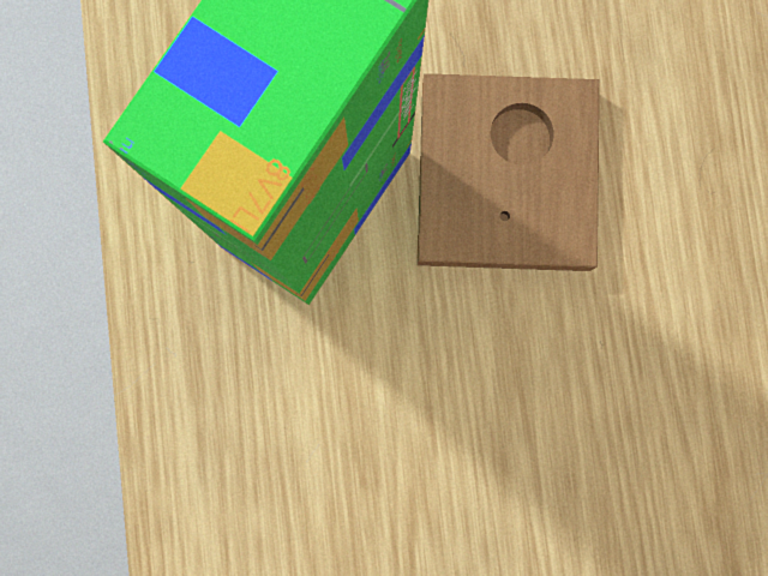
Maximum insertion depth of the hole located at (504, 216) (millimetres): 7 mm
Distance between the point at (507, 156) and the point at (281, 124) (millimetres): 191 mm
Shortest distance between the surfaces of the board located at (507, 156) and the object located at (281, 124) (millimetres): 4 mm
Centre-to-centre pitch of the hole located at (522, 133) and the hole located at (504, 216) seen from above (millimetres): 35 mm
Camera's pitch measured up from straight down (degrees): 6°
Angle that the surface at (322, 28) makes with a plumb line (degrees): 90°
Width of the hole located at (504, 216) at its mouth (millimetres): 4 mm
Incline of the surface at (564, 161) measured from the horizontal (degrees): 0°
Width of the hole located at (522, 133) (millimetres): 26 mm
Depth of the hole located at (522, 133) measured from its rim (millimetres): 10 mm
